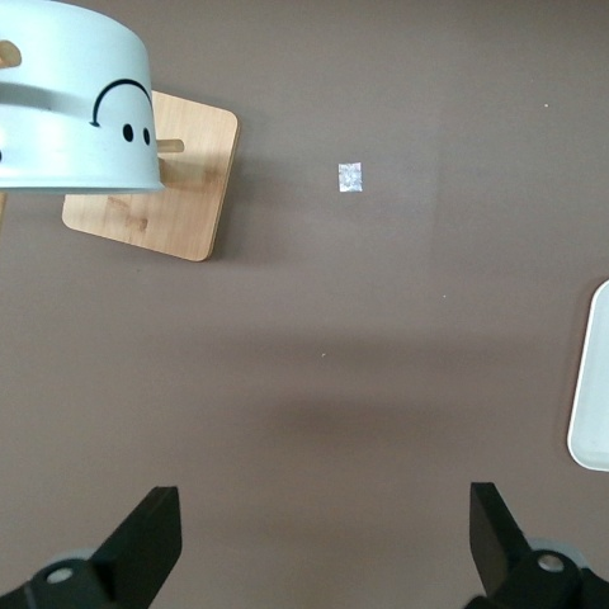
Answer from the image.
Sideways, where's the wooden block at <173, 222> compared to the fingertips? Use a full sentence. The TCP must translate sideways to align with the wooden block at <173, 222>, by 18.7 cm left.
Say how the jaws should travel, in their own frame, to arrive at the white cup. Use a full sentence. The arm brings its fingertips to the white cup by translating the gripper 13.6 cm left, 14.9 cm up and 9.2 cm forward.
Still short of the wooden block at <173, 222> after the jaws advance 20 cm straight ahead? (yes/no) yes
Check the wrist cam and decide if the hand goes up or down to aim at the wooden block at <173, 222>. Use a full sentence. In the gripper's camera frame, the direction toward the wooden block at <173, 222> is up.
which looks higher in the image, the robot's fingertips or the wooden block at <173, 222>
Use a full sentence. In the image, the wooden block at <173, 222> appears higher than the robot's fingertips.
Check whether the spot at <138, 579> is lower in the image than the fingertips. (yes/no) Yes.
